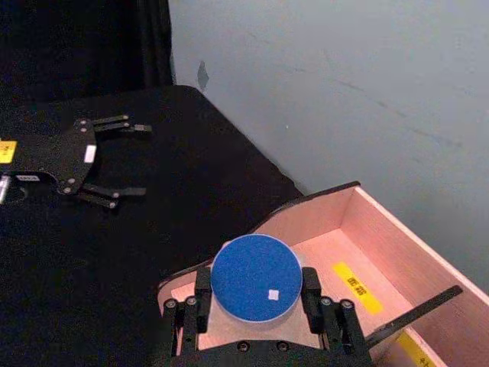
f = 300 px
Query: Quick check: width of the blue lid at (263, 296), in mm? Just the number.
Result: 46
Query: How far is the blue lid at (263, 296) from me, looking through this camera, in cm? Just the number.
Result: 15.0
